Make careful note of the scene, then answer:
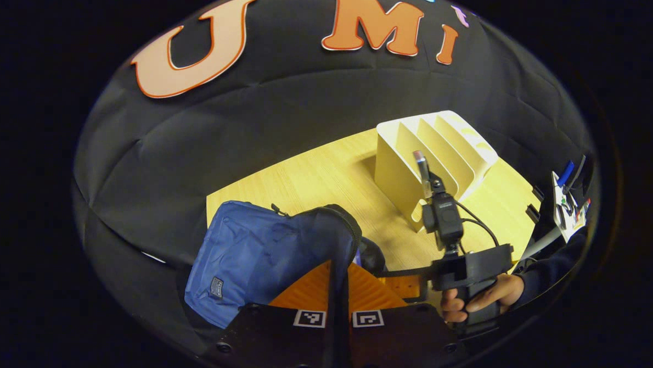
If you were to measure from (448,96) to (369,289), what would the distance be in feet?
2.529

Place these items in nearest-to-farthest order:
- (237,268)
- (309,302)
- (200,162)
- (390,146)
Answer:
(309,302), (237,268), (390,146), (200,162)

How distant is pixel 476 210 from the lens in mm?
368

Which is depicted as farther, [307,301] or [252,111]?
[252,111]

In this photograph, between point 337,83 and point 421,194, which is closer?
point 421,194

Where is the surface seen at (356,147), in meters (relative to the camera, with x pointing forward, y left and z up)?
(0.595, -0.104, 0.146)

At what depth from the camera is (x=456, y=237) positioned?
0.138m

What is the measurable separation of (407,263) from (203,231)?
689mm

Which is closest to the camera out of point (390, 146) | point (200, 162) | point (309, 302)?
point (309, 302)

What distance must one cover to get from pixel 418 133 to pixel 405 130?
0.082 metres

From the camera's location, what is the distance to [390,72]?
42.4 centimetres

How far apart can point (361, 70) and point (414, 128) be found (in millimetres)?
237

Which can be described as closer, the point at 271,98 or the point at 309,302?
the point at 309,302

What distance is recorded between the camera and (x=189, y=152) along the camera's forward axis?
0.373 metres

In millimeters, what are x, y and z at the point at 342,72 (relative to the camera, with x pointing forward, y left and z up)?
(378, -39, 337)

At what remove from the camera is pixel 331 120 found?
0.517 m

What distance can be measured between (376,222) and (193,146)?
53.6cm

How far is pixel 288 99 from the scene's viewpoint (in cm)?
39.7

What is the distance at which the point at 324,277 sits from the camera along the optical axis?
105 millimetres

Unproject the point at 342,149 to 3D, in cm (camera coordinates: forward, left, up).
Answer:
(59.6, -5.5, 13.8)

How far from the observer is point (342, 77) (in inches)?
15.47

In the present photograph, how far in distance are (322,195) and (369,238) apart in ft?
0.586

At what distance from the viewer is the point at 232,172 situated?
51.3 cm
